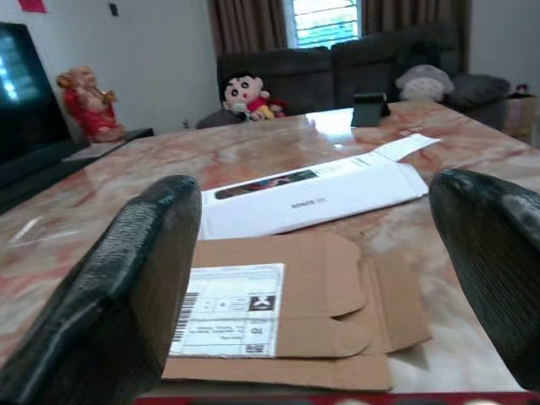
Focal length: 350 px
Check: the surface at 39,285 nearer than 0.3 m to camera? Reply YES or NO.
NO

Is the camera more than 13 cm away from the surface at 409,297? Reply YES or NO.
YES

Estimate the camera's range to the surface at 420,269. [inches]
Its depth is about 11.7 in.

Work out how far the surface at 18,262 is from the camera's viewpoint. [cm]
I'd say 43.2 cm.

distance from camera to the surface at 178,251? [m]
I'd estimate 0.081 m.

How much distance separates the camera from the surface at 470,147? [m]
The surface at 470,147 sits about 0.547 m away.

